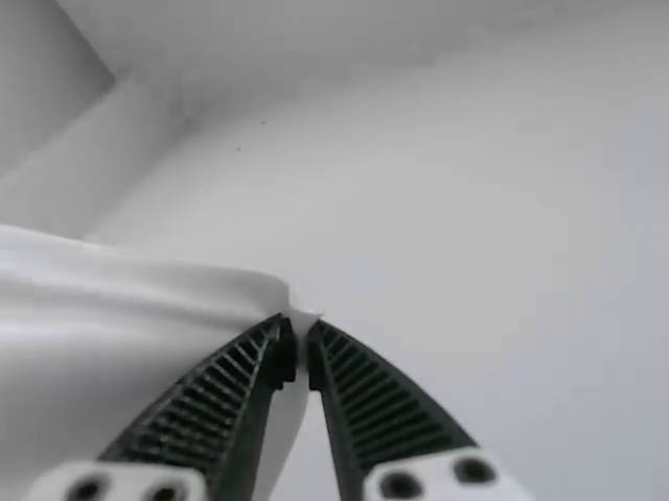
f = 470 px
quick check: pixel <159, 124> or pixel <213, 379> closer to cam?
=> pixel <213, 379>
Estimate depth: pixel <510, 99>. Use cm. Number only.
=> 37.5
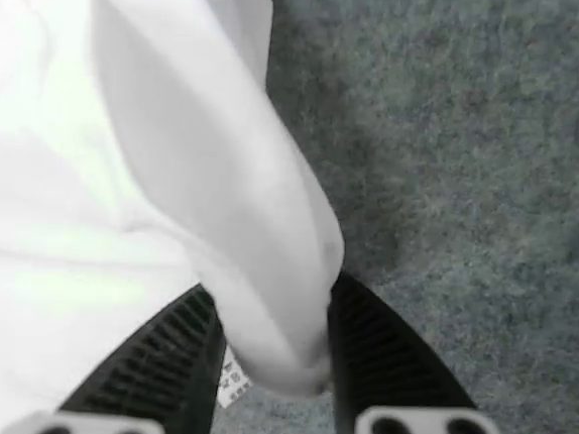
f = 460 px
quick check: pixel <19, 151> or pixel <472, 416> closer to cam?
=> pixel <472, 416>
Estimate depth: pixel <156, 109>. Use cm. Number only.
=> 11.6
